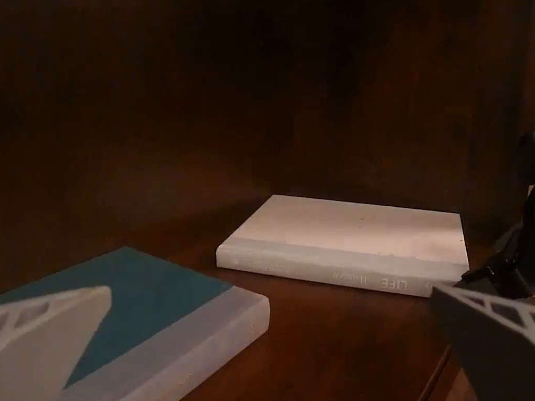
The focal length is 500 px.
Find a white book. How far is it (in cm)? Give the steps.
Position in the image: (312, 239)
Endpoints: (232, 233), (467, 257)
Apparent size = √((467 - 232)² + (257 - 233)²) = 236 px
Real size ≈ 23.8 cm
Distance from the camera = focal length × real size / apparent size = 500 × 23.8 / 236 = 50.4 cm
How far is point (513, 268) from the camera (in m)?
0.357
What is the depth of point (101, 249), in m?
0.445
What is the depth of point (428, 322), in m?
0.409
